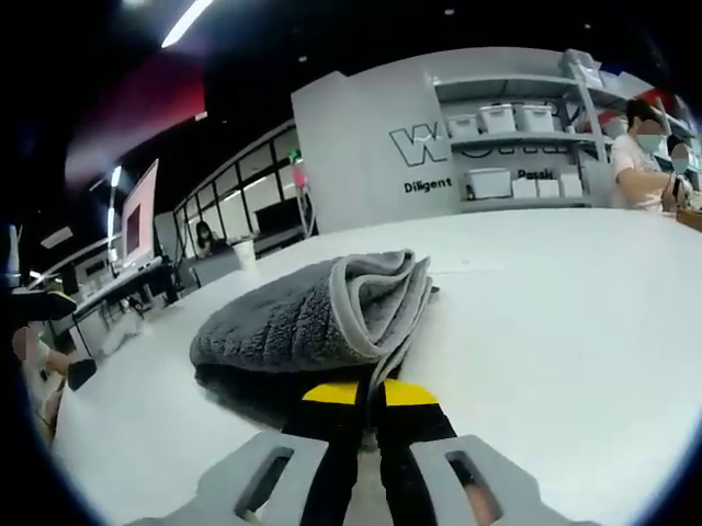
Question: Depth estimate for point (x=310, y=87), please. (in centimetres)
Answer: 220.4cm

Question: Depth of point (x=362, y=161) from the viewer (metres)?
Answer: 2.467m

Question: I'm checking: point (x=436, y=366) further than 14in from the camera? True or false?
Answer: false

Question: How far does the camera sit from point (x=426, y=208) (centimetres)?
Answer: 245.8cm

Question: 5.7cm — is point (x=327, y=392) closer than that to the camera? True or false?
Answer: false

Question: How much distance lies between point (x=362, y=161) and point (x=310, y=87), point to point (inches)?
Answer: 51.3in

